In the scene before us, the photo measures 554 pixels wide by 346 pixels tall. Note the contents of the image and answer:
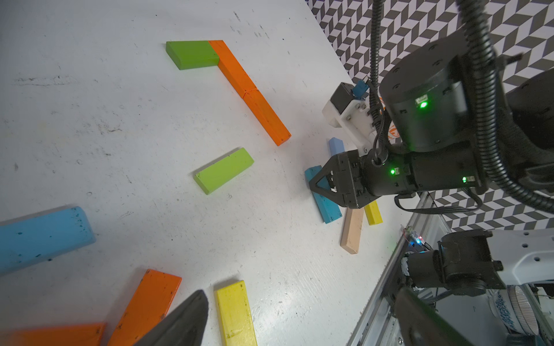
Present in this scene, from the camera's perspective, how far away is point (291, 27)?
49.2 centimetres

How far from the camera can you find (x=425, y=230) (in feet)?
1.64

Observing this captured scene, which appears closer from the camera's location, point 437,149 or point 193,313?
point 193,313

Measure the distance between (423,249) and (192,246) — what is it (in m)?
0.47

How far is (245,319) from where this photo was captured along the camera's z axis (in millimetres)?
196

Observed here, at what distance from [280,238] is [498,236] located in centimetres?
31.5

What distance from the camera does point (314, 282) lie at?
0.27 m

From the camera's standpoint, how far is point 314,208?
12.65 inches

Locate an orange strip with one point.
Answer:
(240, 77)

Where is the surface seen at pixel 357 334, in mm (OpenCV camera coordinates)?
(91, 204, 281)

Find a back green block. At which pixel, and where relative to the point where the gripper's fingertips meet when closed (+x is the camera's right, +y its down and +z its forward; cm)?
(191,54), offset (-14.3, -22.1, 17.4)

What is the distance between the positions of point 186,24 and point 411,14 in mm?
519

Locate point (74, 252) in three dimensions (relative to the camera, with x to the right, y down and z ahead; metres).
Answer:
(-0.176, 0.050, 0.155)

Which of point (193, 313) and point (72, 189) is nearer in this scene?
point (193, 313)

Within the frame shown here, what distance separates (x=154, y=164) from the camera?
0.21 meters

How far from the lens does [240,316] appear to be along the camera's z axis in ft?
0.64

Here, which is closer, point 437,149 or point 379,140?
point 437,149

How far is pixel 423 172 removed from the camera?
191 mm

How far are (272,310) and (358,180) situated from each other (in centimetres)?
17.8
